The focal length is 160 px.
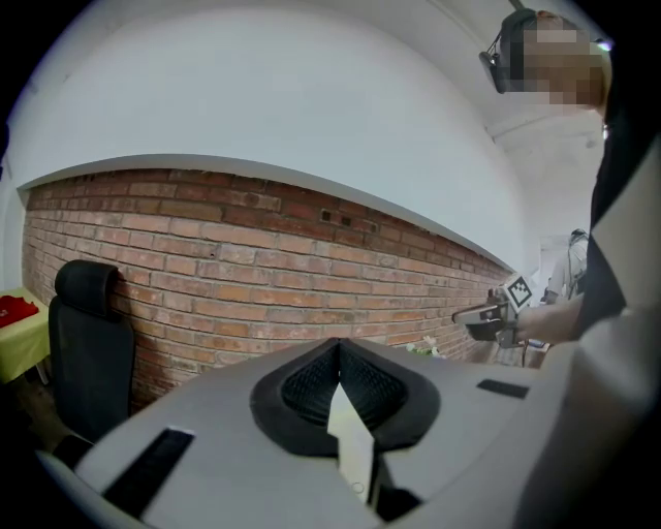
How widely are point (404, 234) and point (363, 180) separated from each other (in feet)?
1.151

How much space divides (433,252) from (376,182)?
20.76 inches

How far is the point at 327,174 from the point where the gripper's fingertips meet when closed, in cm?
39.1

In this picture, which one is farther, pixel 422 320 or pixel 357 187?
pixel 422 320

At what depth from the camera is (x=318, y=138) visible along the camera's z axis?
356 millimetres

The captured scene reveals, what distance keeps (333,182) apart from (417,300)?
0.651 metres

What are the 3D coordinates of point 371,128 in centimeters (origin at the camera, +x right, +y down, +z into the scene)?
(12.4, -45.0, 41.2)

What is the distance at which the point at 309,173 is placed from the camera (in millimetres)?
356

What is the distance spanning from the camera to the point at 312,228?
0.511 m

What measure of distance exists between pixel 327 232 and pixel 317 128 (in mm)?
325

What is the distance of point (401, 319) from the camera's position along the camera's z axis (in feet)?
2.185

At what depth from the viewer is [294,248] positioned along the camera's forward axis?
0.494m

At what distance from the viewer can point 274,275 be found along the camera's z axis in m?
0.475

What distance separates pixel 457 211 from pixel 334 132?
0.623 m

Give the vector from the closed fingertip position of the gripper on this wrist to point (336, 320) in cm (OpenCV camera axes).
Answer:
(0.0, 15.5, 44.4)

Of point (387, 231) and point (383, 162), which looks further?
point (387, 231)

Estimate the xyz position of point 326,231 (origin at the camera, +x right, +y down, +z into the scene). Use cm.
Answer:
(-2.4, -11.2, 53.0)

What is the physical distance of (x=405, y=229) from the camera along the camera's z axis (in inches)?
25.75

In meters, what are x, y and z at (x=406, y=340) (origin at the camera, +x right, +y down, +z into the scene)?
(0.359, 0.379, 0.687)

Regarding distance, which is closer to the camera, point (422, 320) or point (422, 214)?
point (422, 214)

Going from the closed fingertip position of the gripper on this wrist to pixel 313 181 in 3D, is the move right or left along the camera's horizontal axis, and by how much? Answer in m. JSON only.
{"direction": "left", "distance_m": 0.064}

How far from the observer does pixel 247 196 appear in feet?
1.421

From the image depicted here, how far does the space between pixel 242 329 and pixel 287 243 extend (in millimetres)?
318

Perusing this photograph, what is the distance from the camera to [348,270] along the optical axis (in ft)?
1.850

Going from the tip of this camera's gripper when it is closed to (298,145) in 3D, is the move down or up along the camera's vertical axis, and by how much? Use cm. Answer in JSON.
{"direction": "up", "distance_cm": 36.2}
